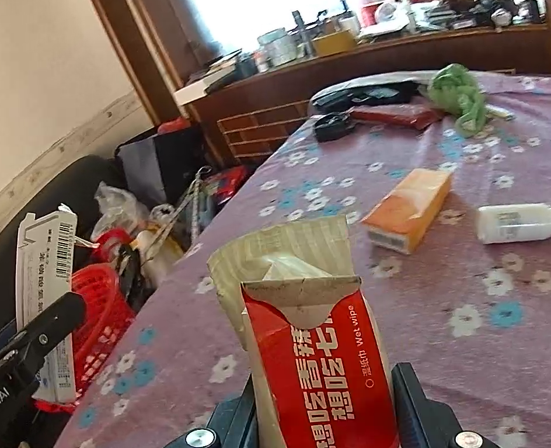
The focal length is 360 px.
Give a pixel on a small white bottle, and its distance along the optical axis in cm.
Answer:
[524,224], 22.6 cm

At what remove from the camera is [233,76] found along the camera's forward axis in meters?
1.130

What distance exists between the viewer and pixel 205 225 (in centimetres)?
106.3

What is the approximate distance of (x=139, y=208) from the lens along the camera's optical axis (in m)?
1.180

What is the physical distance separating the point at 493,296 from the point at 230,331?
214 mm

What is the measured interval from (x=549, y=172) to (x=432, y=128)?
19.7cm

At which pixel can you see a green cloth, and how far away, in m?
(460, 99), 0.439 m

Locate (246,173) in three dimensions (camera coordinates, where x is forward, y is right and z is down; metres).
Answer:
(1.187, -0.098, -0.170)

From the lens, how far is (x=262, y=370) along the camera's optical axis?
96mm

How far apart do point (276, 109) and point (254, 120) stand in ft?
0.372

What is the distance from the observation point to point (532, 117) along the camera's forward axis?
0.393 meters

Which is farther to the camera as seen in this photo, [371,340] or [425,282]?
[425,282]

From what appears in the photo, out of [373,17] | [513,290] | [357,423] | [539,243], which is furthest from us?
[373,17]

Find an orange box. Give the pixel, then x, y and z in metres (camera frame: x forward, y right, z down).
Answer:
(410, 215), at (0.287, 0.113, -0.009)

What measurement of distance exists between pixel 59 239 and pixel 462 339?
0.260 m

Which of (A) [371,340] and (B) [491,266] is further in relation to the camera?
(B) [491,266]

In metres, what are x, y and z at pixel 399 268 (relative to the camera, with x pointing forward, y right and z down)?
(0.275, 0.100, 0.035)

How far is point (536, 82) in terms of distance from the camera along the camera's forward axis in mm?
451

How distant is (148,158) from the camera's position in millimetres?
1218

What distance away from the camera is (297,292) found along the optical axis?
113mm

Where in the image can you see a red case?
[396, 113]
